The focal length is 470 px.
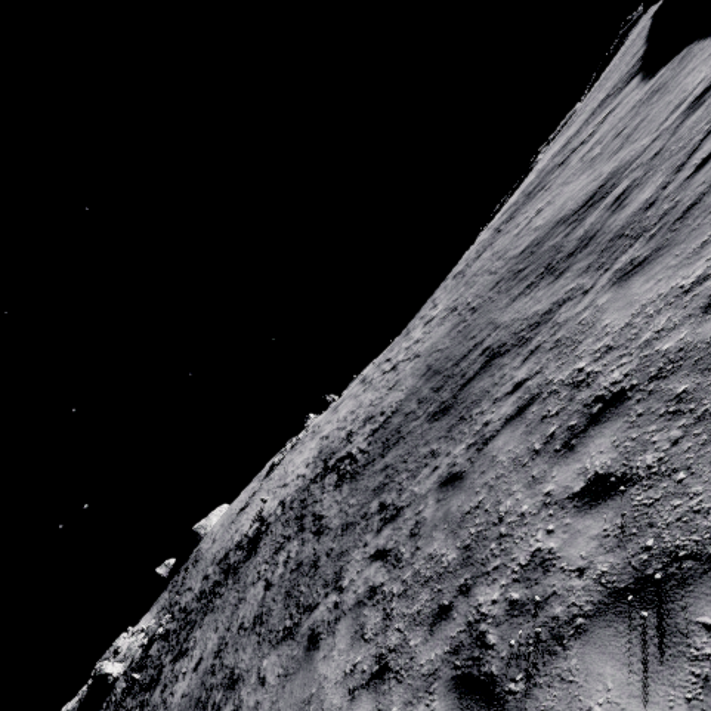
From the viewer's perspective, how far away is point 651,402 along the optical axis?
4.17m

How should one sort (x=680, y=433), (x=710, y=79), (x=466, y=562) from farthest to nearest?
(x=710, y=79) > (x=466, y=562) > (x=680, y=433)

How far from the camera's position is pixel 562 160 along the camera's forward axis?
23743 millimetres

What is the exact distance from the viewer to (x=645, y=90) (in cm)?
1686

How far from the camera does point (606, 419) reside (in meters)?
4.65

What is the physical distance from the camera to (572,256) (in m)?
11.1

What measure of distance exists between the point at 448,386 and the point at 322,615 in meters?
6.51

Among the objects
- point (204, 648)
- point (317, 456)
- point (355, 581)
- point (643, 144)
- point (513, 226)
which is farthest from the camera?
point (317, 456)

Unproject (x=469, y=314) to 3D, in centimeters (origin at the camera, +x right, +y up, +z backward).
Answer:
(394, 140, -1698)

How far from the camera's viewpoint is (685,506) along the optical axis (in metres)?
3.12

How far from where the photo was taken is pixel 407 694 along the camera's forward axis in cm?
472

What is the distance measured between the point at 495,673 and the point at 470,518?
2437mm

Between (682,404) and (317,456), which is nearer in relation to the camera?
(682,404)

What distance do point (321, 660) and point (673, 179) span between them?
9.69 m

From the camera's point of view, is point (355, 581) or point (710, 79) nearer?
point (355, 581)

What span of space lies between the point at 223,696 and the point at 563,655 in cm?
1144

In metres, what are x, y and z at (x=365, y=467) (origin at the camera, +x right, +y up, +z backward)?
(0.30, -3.59, -14.89)

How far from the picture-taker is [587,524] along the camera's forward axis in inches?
153

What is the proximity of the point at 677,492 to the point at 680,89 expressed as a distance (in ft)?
42.8

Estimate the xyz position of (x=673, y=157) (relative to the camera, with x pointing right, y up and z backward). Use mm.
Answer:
(5558, 3454, -8902)

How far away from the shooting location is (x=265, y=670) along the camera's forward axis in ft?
33.2

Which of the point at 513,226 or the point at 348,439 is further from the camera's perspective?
the point at 513,226

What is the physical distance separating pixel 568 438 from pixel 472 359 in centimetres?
764
